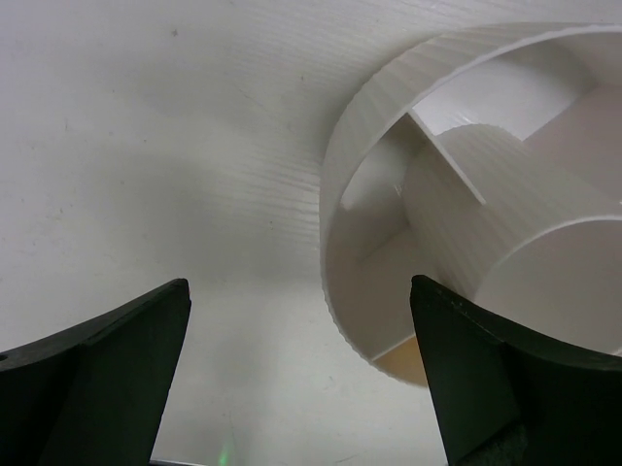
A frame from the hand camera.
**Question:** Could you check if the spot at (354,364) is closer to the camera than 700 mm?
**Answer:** yes

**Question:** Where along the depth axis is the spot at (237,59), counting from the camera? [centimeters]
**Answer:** Its depth is about 18.7 cm.

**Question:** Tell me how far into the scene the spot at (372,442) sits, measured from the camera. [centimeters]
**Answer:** Estimated at 35.1 cm.

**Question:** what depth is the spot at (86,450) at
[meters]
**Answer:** About 0.082 m.

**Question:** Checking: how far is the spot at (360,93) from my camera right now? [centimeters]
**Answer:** About 17.7 cm.

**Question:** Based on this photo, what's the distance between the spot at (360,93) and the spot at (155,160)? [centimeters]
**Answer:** Approximately 11.8 cm.

